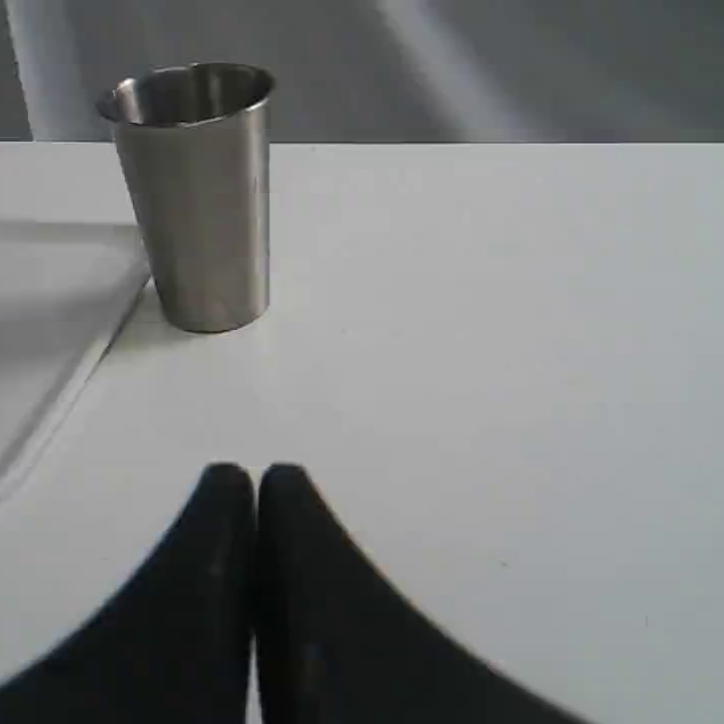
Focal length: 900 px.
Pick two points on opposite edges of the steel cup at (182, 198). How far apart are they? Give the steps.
Actual size: about 14.2 cm
Edge pixels: (179, 328), (186, 66)
Size in the image = sqrt((186 - 179)^2 + (328 - 66)^2) = 262 px
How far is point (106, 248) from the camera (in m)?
0.584
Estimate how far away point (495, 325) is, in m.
0.480
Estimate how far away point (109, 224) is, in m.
0.597
